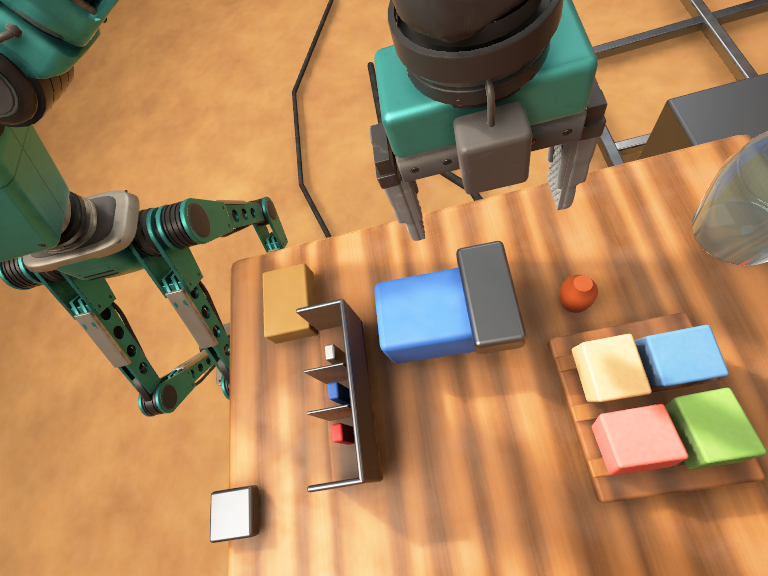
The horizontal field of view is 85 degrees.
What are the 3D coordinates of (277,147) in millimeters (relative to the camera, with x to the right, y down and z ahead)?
(-445, -587, 1761)

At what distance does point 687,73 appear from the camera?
4.807ft

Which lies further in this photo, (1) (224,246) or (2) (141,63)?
(2) (141,63)

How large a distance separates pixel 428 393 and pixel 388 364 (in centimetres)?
5.8

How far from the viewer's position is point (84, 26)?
37.3cm

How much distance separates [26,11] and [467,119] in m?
0.401

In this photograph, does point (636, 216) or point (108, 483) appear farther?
point (108, 483)

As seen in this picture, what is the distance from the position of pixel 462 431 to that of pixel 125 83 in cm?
253.9

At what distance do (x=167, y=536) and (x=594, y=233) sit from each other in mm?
1411

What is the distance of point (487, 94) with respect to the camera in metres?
0.171

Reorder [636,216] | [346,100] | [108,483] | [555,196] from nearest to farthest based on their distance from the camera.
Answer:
[555,196], [636,216], [108,483], [346,100]

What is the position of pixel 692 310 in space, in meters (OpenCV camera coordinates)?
(0.327, 0.024, 0.447)

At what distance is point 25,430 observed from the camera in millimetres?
1498

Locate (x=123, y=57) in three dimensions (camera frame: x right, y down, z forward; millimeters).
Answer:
(-1404, -1242, 2271)

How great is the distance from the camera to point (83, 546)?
129.1 centimetres

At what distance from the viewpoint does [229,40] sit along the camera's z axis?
212.1 cm

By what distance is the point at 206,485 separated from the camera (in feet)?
4.200

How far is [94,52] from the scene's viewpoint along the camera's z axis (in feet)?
7.722

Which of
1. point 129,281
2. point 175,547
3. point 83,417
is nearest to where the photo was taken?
point 175,547

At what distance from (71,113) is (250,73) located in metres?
1.011

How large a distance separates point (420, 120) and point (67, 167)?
7.973ft

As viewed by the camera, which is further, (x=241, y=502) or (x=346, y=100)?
(x=346, y=100)

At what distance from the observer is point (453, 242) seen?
0.539m
